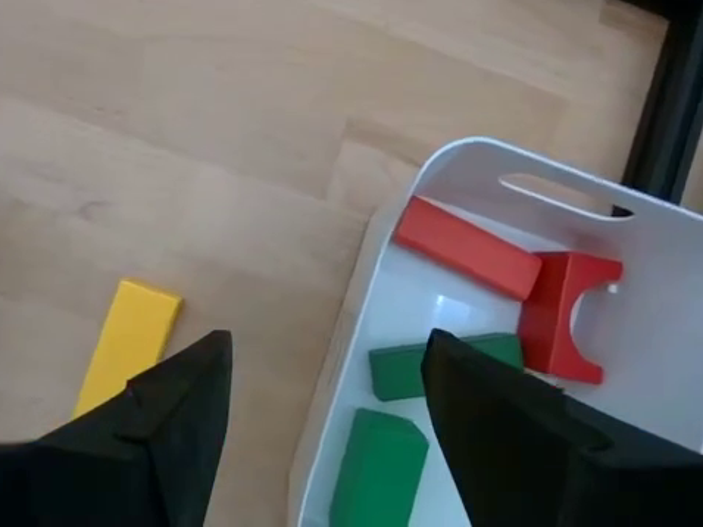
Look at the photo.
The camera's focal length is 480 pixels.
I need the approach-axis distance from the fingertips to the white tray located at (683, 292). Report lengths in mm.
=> 90 millimeters.
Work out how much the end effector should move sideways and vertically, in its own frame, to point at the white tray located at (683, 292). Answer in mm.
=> 160 millimeters right, 27 millimeters down.
